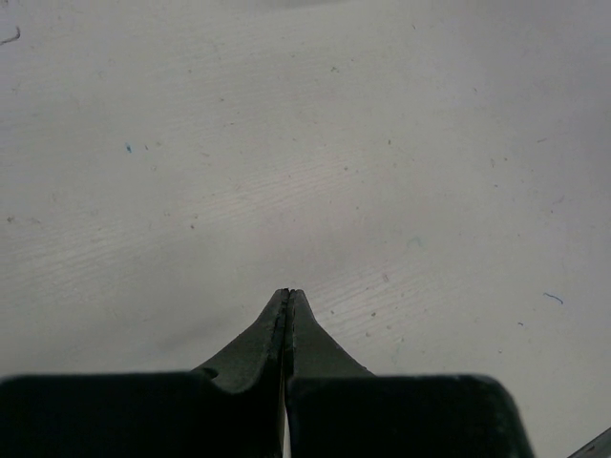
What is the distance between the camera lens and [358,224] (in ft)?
0.915

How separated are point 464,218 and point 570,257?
0.123 meters

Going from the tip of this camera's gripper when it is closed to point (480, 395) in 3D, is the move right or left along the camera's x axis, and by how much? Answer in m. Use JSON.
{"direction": "right", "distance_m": 0.023}

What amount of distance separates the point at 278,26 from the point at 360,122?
0.093 metres

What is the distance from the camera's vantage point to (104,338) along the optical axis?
22.3cm

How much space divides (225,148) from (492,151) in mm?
227

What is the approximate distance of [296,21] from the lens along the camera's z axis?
27.6cm

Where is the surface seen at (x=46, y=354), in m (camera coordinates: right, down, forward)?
(-0.154, 0.071, 0.214)

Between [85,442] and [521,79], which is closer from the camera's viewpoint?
[85,442]

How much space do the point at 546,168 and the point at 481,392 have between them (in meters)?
0.375

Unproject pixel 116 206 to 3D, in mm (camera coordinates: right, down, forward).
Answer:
(-122, -16, 231)

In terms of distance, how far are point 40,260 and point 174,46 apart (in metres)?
0.160

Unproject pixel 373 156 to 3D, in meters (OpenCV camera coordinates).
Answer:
(0.048, -0.058, 0.287)

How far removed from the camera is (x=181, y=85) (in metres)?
0.248

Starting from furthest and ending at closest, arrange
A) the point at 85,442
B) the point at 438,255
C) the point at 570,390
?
1. the point at 570,390
2. the point at 438,255
3. the point at 85,442

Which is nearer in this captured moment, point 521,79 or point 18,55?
point 18,55

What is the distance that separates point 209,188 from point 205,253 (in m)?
0.043

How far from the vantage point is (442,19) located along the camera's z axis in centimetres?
31.7

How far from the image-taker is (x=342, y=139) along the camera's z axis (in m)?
0.280

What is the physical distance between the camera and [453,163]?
309mm

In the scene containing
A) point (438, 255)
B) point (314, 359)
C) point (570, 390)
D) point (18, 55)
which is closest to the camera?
point (314, 359)

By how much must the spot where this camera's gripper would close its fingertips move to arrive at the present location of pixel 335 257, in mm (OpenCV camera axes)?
(26, -6, 124)

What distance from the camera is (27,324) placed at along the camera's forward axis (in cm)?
21.2

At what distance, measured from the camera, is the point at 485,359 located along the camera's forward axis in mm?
305

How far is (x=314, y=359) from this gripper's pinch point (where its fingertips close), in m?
0.069

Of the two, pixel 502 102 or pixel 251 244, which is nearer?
pixel 251 244

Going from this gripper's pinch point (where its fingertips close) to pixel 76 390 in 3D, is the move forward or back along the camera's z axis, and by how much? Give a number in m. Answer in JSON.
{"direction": "back", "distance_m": 0.116}
